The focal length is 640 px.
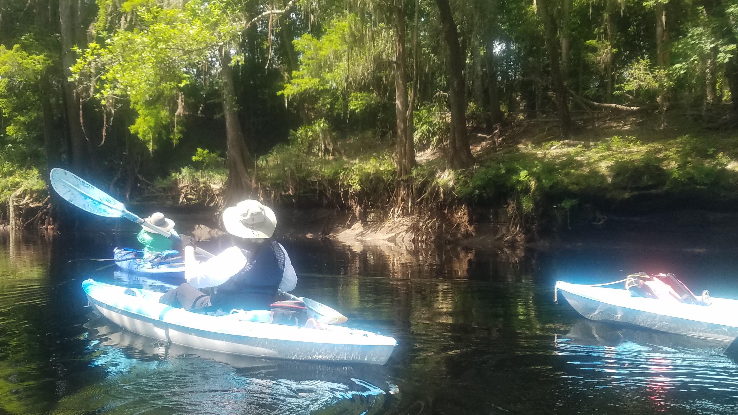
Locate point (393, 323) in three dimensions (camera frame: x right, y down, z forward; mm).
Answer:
(275, 1312, 7183)

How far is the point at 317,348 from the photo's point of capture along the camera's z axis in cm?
531

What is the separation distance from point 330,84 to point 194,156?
6.61 m

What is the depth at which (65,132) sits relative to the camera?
2259 centimetres

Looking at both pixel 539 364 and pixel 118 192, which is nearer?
pixel 539 364

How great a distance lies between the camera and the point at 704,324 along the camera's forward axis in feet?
20.9

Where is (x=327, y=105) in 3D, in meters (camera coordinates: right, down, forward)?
(-1.38, -3.36, 21.06)

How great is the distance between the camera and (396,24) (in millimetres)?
16465

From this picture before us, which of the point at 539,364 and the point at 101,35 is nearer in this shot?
the point at 539,364

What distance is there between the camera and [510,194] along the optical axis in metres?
16.5

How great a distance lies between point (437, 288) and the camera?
951cm

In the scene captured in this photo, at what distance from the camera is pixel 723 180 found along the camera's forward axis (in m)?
13.7

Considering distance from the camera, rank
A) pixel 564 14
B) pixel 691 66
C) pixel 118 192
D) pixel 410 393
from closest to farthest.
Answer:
pixel 410 393 < pixel 691 66 < pixel 564 14 < pixel 118 192

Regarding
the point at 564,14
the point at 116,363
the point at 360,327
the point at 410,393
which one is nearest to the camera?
the point at 410,393

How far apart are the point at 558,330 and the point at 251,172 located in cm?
1449

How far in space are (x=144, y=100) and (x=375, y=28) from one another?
290 inches

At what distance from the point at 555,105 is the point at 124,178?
51.7ft

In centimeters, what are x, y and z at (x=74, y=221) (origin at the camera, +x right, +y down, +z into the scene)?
(-1037, 51, 2241)

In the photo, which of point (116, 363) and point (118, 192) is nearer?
point (116, 363)

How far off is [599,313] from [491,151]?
11641 mm

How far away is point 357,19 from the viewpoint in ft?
56.6

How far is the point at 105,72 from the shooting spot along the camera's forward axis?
16283mm

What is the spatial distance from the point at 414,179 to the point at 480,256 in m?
4.20
